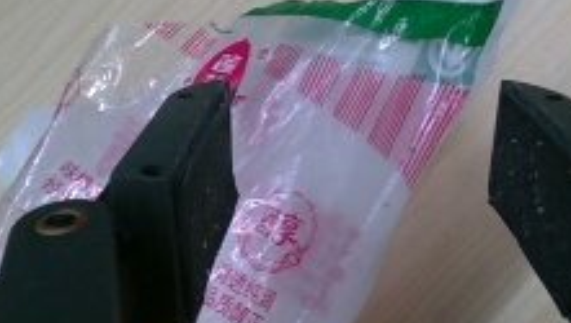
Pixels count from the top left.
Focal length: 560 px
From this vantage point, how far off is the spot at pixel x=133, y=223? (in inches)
The spot at pixel x=133, y=223 sits about 3.1 inches away.
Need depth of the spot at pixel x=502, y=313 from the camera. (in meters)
Looks like 0.135 meters.
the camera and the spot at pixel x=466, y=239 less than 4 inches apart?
nope
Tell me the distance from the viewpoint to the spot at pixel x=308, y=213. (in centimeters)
Approximately 13.1 centimeters.
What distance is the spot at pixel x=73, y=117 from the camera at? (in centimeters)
Depth: 16.3 centimeters.
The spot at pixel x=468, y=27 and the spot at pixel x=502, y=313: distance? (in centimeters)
Roughly 7.0 centimeters in a straight line.
